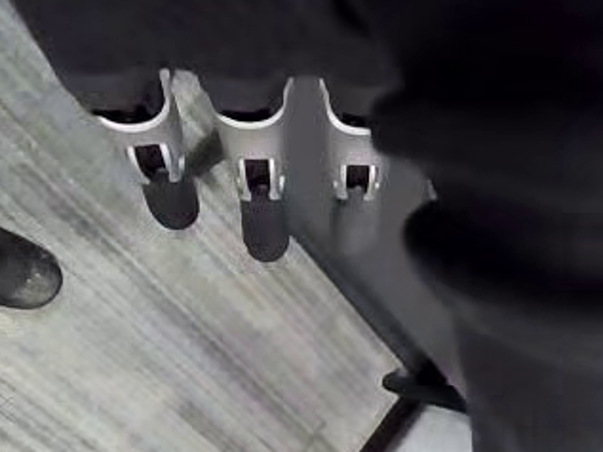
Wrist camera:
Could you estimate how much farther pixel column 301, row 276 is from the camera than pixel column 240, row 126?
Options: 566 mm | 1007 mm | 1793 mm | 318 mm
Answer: 566 mm
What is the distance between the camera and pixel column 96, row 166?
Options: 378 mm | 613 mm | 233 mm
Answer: 613 mm
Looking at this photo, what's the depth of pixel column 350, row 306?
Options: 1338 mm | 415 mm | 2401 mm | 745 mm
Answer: 745 mm
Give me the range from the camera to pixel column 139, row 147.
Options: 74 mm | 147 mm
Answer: 147 mm
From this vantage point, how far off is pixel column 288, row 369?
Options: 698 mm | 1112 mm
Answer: 698 mm
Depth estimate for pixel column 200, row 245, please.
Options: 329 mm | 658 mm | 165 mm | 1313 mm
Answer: 658 mm
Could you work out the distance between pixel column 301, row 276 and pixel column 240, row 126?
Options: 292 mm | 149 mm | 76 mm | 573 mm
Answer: 573 mm
